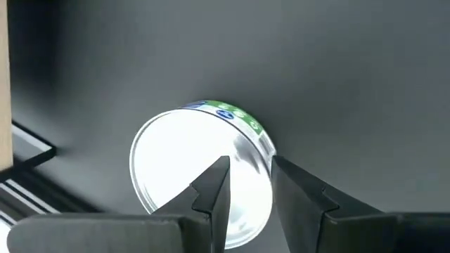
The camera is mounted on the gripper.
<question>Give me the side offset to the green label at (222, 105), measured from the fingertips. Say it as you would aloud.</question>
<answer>Thirteen millimetres left</answer>
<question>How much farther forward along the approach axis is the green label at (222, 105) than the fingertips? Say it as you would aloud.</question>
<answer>Twenty-seven millimetres</answer>
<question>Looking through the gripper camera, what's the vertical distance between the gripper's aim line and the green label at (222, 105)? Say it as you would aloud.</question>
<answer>Twenty-four millimetres up</answer>
